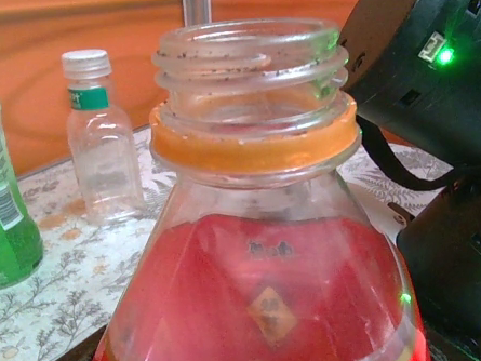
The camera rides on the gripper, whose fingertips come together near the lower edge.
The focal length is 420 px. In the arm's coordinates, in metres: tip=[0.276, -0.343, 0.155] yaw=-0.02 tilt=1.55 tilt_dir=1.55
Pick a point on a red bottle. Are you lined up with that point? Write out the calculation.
Red bottle: pixel (266, 309)
Going straight down, the gripper lands at: (263, 344)
Gap right in the image ≈ 0.001 m
Gap up in the image ≈ -0.020 m (measured in the arm's xy plane; from this camera angle, the point appears above the landing spot)
Image right, in the arm's axes = (cos(yaw), sin(yaw)) = (cos(-0.02), sin(-0.02)) = (1.000, -0.020)
Image up, in the arm's axes = (-sin(yaw), cos(yaw)) = (0.020, 1.000)
Move = gap right × image right + gap up × image up = 0.001 × (1.000, -0.020) + (-0.020) × (0.020, 1.000) = (0.001, -0.020) m
Goal = tip + move = (0.276, -0.343) + (0.001, -0.020) = (0.277, -0.363) m
Length of the move = √(0.001² + (-0.020)²) = 0.02002 m
Lined up (within 0.02 m)? 0.02002 ≥ 0.02, so no
